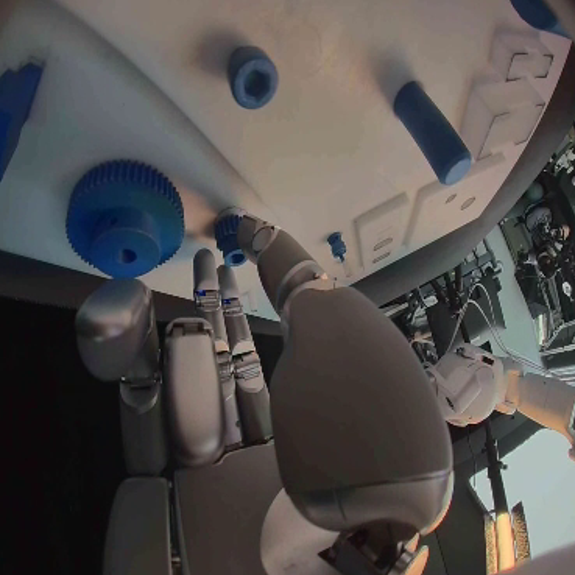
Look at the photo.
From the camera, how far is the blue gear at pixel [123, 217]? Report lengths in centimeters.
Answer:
7.3
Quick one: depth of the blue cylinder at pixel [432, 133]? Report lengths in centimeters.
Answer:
6.7
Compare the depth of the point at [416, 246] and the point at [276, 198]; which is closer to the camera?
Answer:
point at [276, 198]
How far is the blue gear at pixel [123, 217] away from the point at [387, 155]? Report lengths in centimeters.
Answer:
14.7
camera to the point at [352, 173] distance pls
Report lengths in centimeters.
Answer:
12.6
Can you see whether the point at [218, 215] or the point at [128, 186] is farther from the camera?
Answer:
point at [218, 215]
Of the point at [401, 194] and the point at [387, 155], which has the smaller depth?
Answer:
point at [387, 155]
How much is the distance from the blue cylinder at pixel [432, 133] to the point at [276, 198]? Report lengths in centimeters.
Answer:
8.4
